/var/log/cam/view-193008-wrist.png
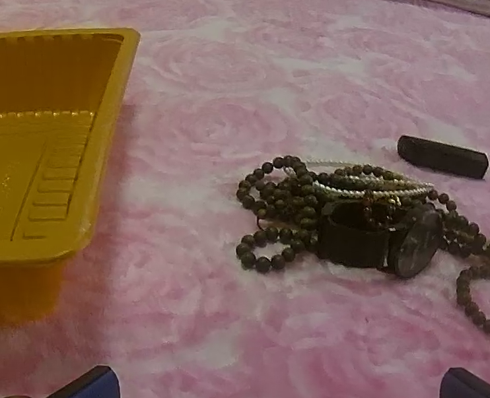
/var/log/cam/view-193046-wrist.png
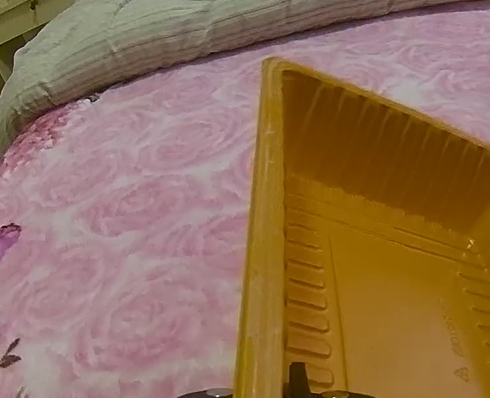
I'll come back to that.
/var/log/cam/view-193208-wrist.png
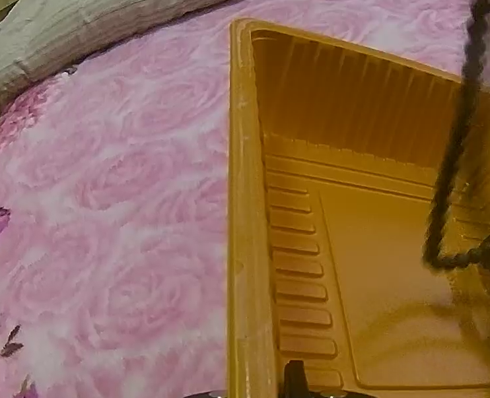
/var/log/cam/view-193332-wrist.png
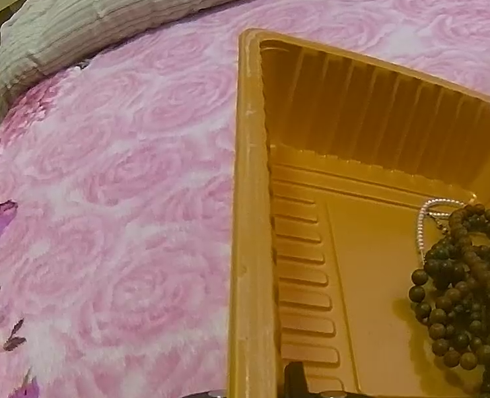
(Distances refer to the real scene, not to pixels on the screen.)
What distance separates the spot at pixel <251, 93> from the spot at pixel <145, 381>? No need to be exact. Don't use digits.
Eighteen centimetres.
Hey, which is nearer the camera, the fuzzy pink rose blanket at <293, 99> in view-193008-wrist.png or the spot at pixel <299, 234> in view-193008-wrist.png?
The spot at pixel <299, 234> in view-193008-wrist.png.
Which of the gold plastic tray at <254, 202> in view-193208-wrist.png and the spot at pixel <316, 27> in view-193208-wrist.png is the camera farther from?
The spot at pixel <316, 27> in view-193208-wrist.png.
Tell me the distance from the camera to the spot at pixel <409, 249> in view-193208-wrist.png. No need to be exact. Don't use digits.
Twenty-five centimetres.
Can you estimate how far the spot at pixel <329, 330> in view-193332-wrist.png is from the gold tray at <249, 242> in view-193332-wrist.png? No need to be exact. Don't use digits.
Eight centimetres.
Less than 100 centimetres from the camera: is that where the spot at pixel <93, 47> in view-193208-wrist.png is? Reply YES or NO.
YES.
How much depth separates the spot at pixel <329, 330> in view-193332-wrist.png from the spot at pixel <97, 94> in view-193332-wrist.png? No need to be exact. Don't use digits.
Forty-two centimetres.
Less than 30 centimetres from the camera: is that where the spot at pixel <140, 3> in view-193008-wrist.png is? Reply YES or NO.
NO.
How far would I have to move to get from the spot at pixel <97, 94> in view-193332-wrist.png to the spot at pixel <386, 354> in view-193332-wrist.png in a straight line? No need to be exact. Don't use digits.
Fifty-three centimetres.
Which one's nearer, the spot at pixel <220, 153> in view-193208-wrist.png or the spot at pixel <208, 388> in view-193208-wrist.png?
The spot at pixel <208, 388> in view-193208-wrist.png.
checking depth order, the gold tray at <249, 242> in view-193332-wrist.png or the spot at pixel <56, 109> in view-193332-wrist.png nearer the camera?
The gold tray at <249, 242> in view-193332-wrist.png.
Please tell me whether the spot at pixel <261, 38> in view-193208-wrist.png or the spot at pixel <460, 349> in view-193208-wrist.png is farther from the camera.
The spot at pixel <261, 38> in view-193208-wrist.png.
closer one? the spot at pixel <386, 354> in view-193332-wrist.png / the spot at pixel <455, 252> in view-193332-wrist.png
The spot at pixel <386, 354> in view-193332-wrist.png.
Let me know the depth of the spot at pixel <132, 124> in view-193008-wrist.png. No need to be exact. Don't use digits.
Thirty-seven centimetres.
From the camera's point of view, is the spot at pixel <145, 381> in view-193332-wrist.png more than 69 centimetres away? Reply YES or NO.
NO.
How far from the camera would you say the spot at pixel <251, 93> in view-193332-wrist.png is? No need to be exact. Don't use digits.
Twenty-one centimetres.
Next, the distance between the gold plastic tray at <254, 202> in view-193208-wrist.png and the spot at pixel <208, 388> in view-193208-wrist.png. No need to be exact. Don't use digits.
Sixteen centimetres.
